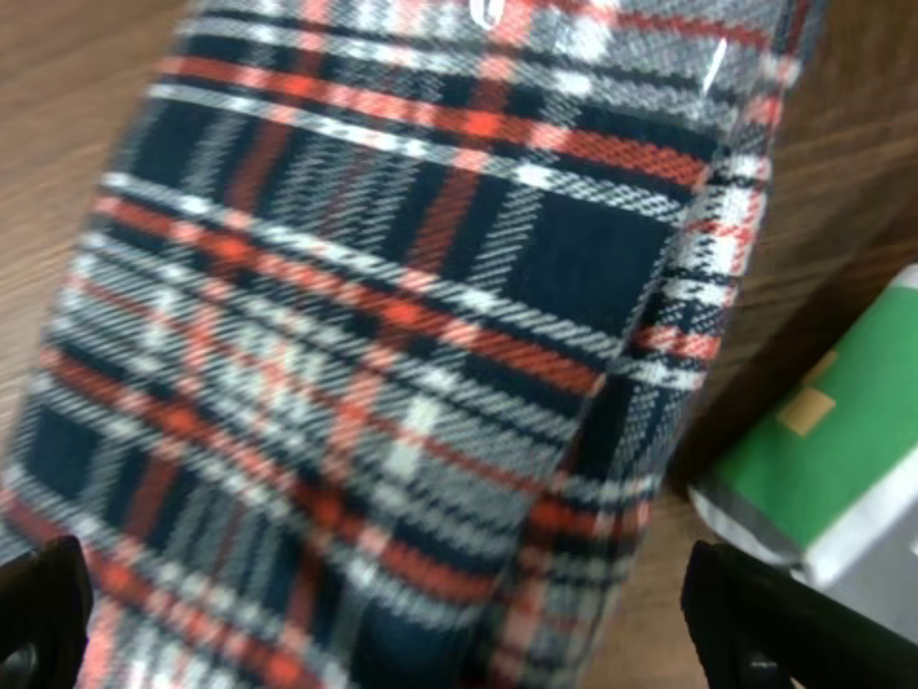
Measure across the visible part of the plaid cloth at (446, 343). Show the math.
Real size ≈ 12.9 cm
Edge pixels: (91, 226), (680, 421)
Apparent size = √((680 - 91)² + (421 - 226)²) = 620 px
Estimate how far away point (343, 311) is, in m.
0.112
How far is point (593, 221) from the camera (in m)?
0.100
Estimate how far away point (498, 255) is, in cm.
10.3
